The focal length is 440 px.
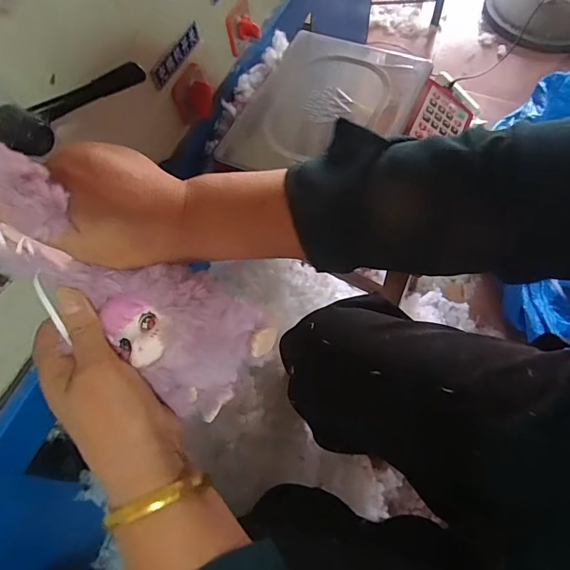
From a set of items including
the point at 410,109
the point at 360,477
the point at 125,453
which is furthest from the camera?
the point at 360,477

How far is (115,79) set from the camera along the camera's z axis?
15.03 inches

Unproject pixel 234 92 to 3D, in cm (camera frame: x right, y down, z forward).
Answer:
(-7.3, -28.7, 65.0)

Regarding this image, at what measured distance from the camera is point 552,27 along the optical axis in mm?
1377

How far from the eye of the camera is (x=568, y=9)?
4.553ft

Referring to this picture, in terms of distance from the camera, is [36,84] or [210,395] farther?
[36,84]

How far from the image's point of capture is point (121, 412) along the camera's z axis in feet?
0.858

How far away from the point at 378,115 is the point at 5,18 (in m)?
0.459

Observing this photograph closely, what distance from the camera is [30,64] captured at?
1.219 ft

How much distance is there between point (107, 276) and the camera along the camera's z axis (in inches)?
11.07

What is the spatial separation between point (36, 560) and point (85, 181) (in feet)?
1.997

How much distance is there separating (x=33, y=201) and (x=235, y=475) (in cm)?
47.9

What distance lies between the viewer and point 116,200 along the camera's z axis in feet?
0.866

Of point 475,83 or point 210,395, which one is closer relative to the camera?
point 210,395

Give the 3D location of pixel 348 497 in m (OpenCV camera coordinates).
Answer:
(0.117, 0.382, 0.795)

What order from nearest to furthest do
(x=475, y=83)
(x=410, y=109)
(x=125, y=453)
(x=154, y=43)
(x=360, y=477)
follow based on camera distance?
(x=125, y=453)
(x=154, y=43)
(x=410, y=109)
(x=360, y=477)
(x=475, y=83)

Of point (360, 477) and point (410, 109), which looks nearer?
point (410, 109)

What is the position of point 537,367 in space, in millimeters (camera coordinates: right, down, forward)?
(253, 82, 426)

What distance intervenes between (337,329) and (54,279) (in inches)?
10.91

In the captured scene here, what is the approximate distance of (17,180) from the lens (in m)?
0.227

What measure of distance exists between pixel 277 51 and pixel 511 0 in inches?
53.08

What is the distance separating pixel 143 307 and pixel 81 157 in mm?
96

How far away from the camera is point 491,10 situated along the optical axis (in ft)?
4.773
